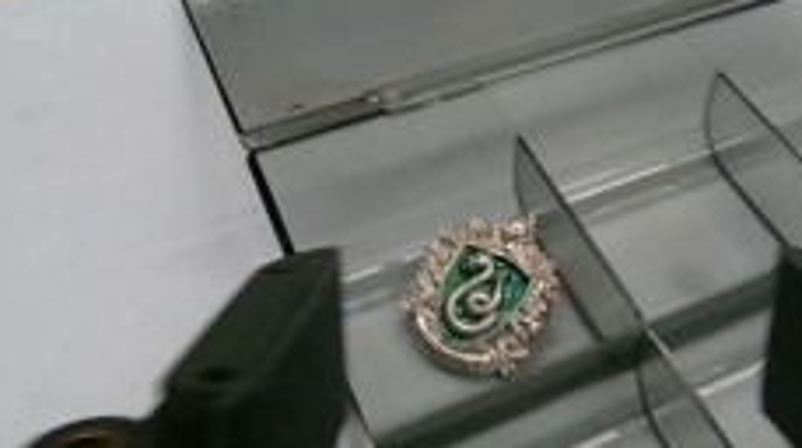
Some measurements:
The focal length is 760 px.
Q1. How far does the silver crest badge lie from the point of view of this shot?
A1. 7.0 inches

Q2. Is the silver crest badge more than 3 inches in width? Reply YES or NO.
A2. NO

